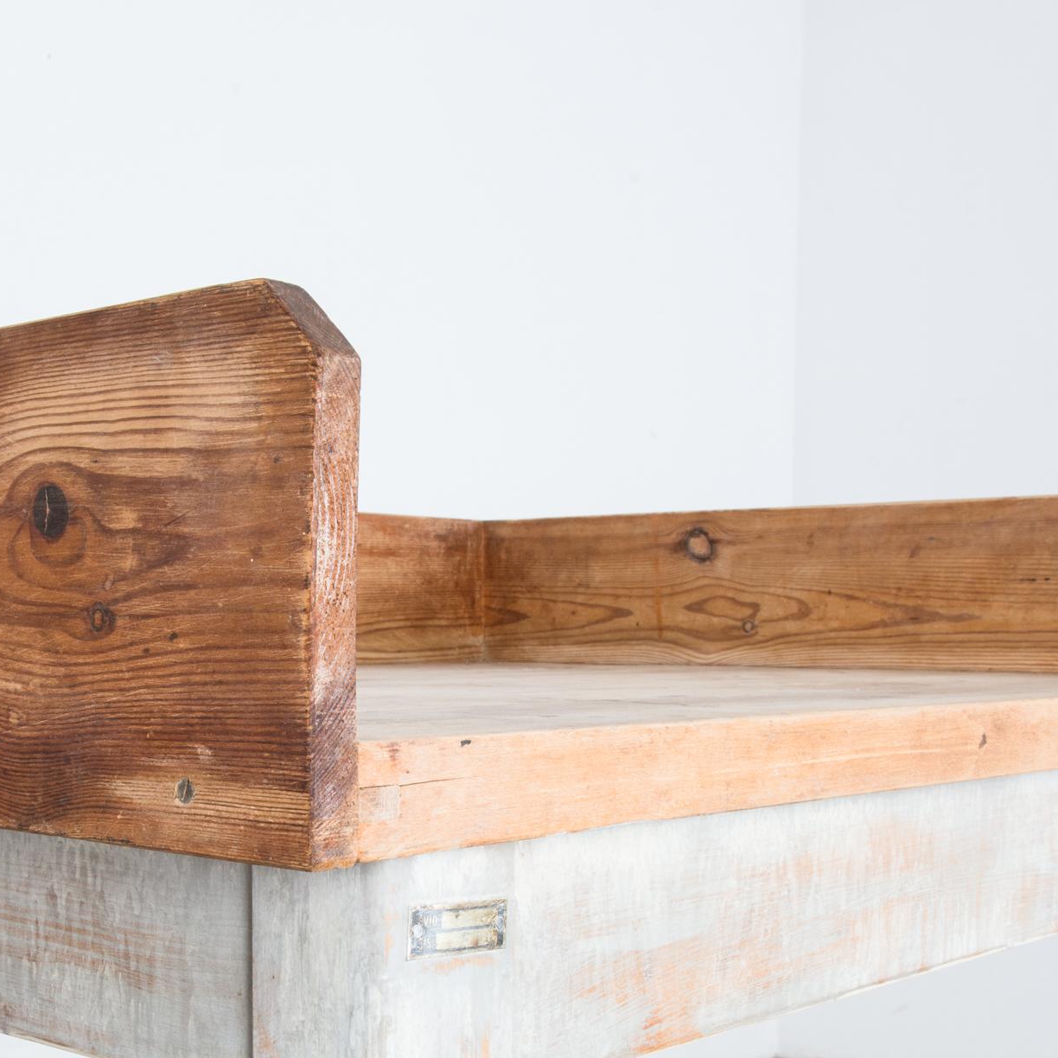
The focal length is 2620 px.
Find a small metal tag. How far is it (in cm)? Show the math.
Pixel: (455, 928)
Edges: (407, 935), (502, 920)
Apparent size = √((502 - 407)² + (935 - 920)²) = 96 px
Real size ≈ 4.5 cm
Distance from the camera = focal length × real size / apparent size = 2620 × 4.5 / 96 = 122.8 cm
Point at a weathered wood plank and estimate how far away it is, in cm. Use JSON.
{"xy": [834, 899], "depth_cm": 144.4}
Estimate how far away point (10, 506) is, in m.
1.24
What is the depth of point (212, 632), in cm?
115.4
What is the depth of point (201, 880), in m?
1.25
